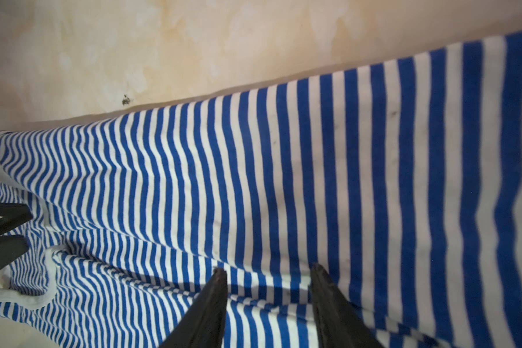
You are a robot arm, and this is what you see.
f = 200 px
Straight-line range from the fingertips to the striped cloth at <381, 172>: 6.9 centimeters.
